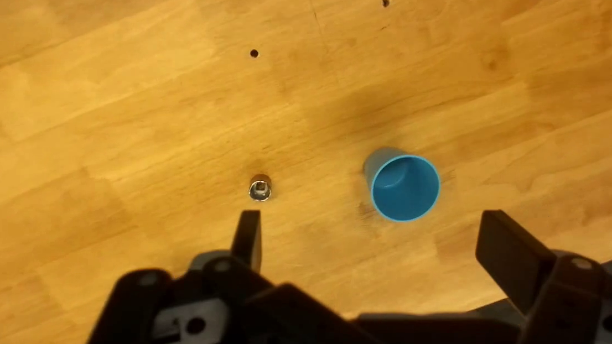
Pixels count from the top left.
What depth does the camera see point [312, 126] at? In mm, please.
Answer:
492 mm
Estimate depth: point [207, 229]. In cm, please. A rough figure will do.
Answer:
52 cm
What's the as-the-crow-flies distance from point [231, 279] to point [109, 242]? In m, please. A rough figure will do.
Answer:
0.47 m
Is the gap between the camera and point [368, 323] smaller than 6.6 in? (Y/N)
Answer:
Y
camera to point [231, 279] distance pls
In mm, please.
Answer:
107 mm
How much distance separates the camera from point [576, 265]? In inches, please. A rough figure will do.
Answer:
5 in
